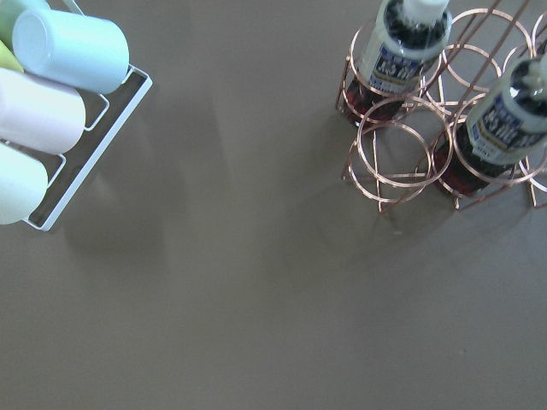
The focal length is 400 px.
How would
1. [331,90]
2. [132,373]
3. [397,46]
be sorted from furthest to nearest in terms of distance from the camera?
[331,90] → [132,373] → [397,46]

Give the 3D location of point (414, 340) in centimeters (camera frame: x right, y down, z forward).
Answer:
(15.1, 14.3, 42.7)

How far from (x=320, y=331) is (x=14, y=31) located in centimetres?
41.3

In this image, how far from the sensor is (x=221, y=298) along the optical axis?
0.445 m

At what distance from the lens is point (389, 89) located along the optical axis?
362mm

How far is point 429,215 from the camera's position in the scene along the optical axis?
458 millimetres

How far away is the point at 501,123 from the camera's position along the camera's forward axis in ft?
1.034

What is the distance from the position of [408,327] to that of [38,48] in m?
0.452

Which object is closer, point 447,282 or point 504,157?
point 504,157

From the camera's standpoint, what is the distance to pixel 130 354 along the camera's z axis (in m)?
0.435

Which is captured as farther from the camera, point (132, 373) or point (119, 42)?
point (132, 373)

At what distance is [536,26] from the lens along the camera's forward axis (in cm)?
49.2

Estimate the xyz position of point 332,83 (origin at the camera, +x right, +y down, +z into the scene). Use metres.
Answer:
(0.074, -0.156, 0.501)

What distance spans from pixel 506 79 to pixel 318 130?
221 millimetres

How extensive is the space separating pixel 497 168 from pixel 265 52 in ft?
1.020

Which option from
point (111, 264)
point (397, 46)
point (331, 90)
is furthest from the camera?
point (331, 90)

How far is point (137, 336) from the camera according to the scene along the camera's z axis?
1.439 ft

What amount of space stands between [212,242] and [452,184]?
0.272 m

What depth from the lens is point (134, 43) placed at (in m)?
0.525

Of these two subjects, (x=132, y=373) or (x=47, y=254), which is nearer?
(x=132, y=373)

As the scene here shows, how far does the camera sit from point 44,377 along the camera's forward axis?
432 mm

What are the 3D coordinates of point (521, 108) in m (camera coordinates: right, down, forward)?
(0.185, -0.073, 0.295)

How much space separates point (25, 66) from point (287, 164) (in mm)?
281
